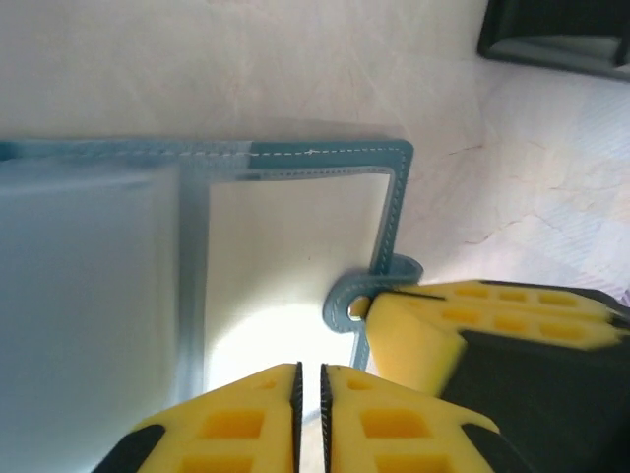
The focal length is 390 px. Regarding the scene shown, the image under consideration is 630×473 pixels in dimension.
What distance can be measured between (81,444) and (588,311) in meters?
0.130

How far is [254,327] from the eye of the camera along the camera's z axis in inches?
4.63

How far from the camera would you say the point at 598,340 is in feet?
0.285

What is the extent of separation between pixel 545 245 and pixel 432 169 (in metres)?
0.156

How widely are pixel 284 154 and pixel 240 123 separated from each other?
1.5cm

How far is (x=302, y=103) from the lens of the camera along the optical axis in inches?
3.82

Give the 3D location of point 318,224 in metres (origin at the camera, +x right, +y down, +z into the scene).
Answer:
(0.003, -0.004, 0.117)

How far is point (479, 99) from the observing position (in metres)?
0.142

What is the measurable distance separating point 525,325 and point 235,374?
0.276 ft

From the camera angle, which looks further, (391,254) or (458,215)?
(458,215)

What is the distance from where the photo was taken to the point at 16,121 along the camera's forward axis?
0.064 m

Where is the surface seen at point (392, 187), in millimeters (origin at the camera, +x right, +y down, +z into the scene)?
(28, -17, 129)

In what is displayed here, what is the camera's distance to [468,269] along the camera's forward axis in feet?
0.629

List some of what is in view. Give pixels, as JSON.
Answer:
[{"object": "clear sleeve", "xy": [285, 267]}]

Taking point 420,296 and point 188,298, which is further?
point 420,296

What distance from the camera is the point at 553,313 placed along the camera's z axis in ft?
0.342

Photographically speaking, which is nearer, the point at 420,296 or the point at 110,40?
the point at 110,40

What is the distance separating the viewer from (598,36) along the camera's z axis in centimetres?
10.6
